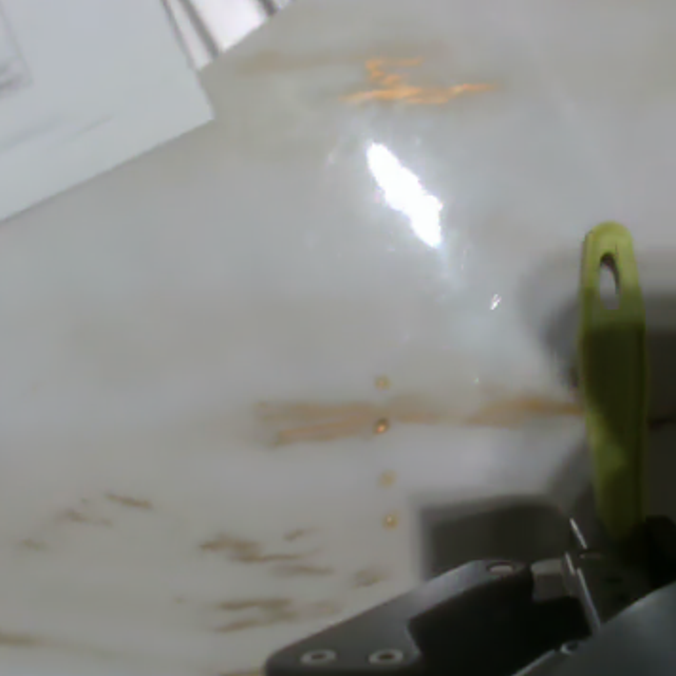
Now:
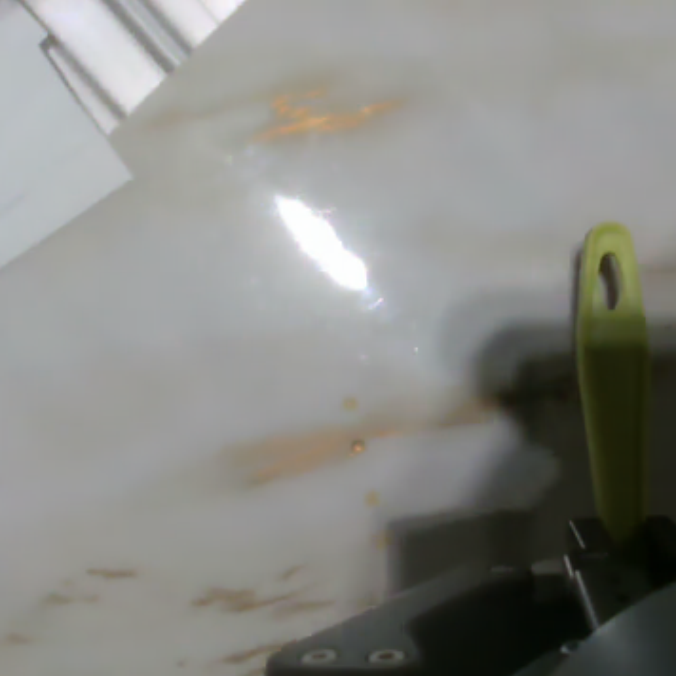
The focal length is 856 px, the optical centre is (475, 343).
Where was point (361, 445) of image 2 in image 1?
[391, 423]
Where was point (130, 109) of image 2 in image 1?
[225, 47]
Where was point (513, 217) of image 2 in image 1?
[586, 222]
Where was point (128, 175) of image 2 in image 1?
[210, 115]
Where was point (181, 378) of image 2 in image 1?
[227, 323]
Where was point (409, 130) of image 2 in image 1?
[497, 115]
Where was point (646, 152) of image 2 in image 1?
out of view
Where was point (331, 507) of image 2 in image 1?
[349, 479]
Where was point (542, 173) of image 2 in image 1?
[624, 183]
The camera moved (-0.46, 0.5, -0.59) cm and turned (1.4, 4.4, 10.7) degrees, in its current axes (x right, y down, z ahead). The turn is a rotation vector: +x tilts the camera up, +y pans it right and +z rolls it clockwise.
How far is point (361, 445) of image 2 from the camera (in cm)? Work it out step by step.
In image 1: (391, 423)
Lens distortion: small
With the camera's turn undone = (391, 423) rotated by (-1.4, -4.4, -10.7) degrees = (343, 466)
Disparity in y = 466 - 445 = 21 px
Pixels from centre = 466 - 343 = 123 px
Depth = (focal length · move down - pixels from centre · move ahead) / disparity = (856 · 0.5 - 123 · (-0.59)) / 21 = (428 - (-72.57)) / 21 = 500.57 / 21 = 23.8 cm
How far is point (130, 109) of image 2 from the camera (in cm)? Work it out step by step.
In image 1: (225, 47)
Lens distortion: small
With the camera's turn undone = (225, 47) rotated by (-1.4, -4.4, -10.7) degrees = (104, 121)
Disparity in x = 104 - 130 = -26 px
Pixels from centre = 104 - 475 = -371 px
Depth = (focal length · move right - pixels from centre · move ahead) / disparity = (856 · (-0.46) - (-371) · (-0.59)) / (-26) = (-393.76 - 218.89) / (-26) = -612.65 / (-26) = 23.6 cm
